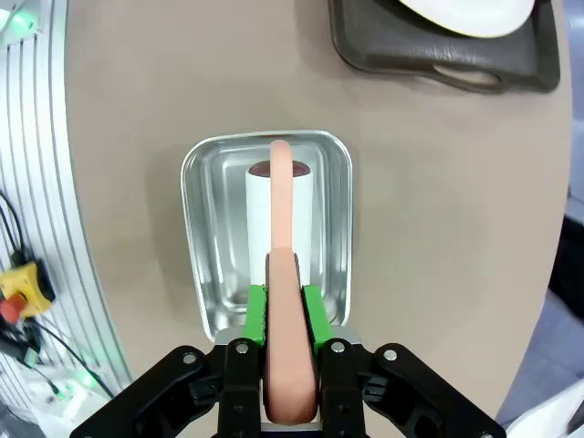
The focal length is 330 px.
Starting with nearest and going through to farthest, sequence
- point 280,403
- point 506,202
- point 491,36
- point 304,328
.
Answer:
1. point 280,403
2. point 304,328
3. point 491,36
4. point 506,202

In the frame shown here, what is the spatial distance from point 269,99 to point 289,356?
0.23 meters

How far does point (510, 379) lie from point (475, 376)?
0.348ft

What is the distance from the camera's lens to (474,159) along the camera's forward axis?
31.3 cm

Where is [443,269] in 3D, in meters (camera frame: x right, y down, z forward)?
(0.170, 0.051, 0.348)

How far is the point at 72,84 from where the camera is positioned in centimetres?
24.3

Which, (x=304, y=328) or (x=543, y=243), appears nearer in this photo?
(x=304, y=328)

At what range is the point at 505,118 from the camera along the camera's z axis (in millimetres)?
303

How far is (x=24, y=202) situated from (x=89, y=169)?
0.26 m

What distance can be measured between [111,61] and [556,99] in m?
0.50

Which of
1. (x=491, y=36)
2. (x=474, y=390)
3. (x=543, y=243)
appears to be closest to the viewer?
(x=491, y=36)

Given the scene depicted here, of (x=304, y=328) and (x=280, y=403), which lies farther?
(x=304, y=328)

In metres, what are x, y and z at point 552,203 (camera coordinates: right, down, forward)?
(0.346, -0.029, 0.346)

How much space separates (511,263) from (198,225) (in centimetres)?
37.7

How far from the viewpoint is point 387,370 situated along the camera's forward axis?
0.320 ft

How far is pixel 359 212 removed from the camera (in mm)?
314

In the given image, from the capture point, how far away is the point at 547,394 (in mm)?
1807

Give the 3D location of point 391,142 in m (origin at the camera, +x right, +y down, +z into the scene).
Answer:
(0.093, -0.077, 0.298)

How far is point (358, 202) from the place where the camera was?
0.31 meters

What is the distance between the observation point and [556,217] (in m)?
0.35

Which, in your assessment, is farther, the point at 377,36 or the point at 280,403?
the point at 377,36

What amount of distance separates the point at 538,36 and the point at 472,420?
412 mm

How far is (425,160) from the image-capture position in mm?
307
